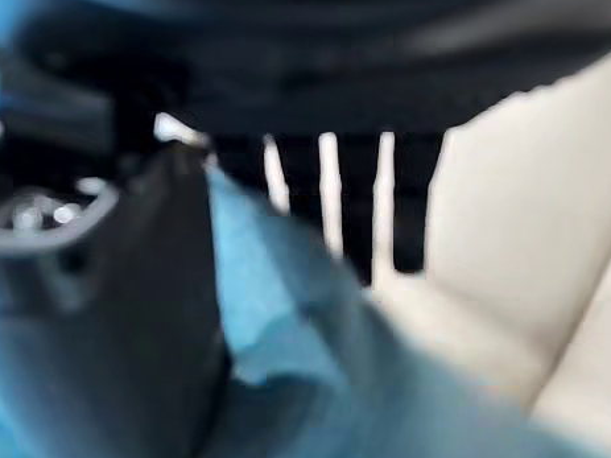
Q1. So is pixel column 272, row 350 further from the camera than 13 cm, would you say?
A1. no

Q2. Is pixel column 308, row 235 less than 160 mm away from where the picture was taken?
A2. yes

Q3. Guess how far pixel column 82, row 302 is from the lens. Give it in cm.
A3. 5.7

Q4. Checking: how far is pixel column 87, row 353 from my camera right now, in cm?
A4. 6.2

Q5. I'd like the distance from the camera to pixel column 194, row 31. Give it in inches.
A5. 2.0

